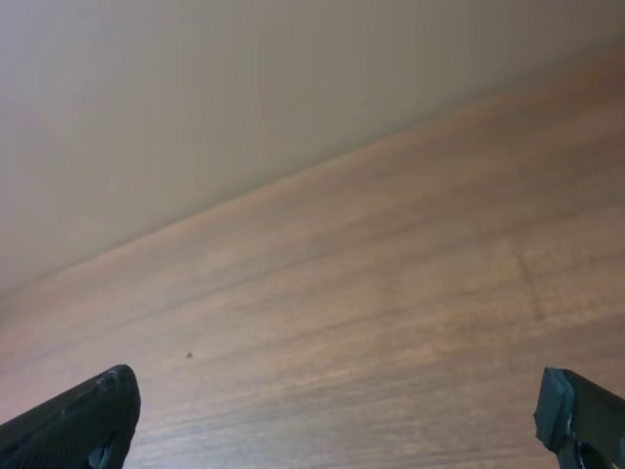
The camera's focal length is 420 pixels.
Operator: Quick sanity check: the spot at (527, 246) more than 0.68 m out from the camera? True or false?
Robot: false
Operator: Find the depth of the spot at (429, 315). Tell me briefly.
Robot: Roughly 0.308 m from the viewpoint.
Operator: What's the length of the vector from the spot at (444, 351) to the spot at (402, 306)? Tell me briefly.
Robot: Close to 0.057 m.
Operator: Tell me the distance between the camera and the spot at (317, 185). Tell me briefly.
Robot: Somewhere near 0.573 m.
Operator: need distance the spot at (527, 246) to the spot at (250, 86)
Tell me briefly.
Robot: About 0.424 m.
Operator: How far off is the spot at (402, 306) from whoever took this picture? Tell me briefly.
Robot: Close to 0.327 m.
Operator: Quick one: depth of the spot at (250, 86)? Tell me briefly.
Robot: Depth: 0.582 m.
